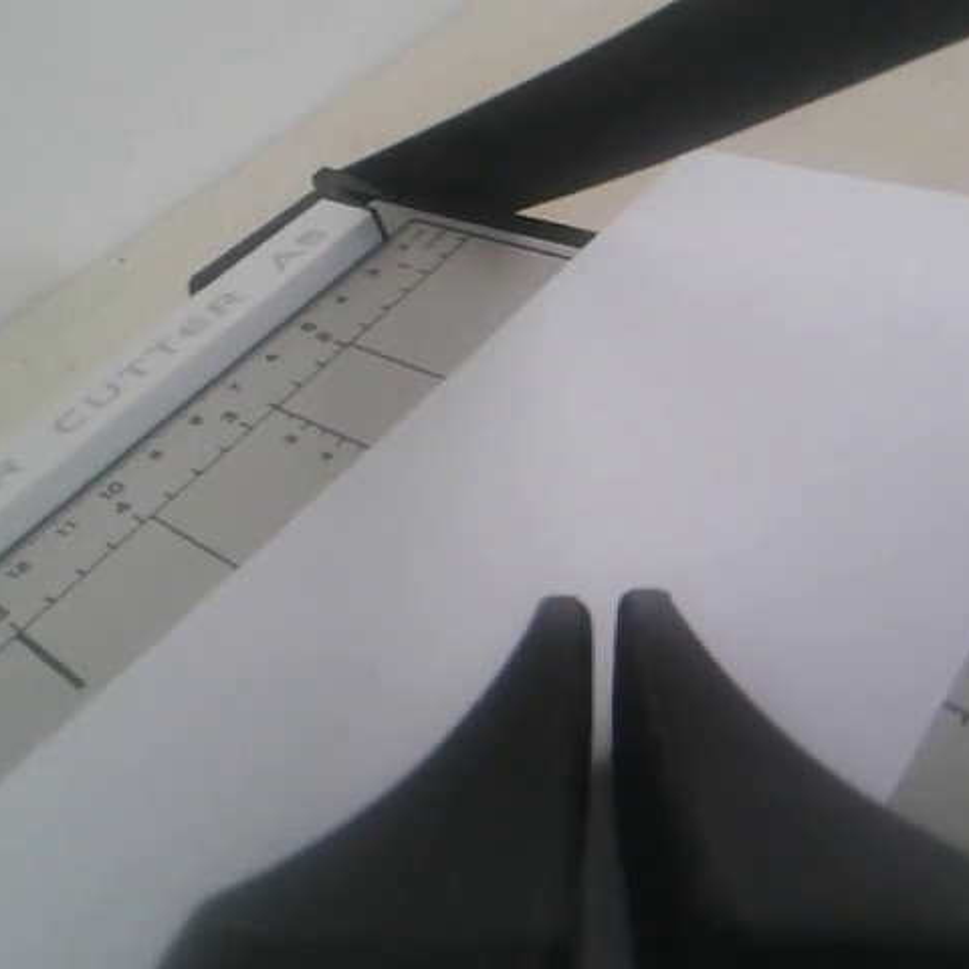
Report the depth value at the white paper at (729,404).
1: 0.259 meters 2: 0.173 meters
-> 2
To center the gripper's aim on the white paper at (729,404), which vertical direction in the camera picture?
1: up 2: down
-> 1
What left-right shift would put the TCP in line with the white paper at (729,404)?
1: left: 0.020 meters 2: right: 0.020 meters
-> 2
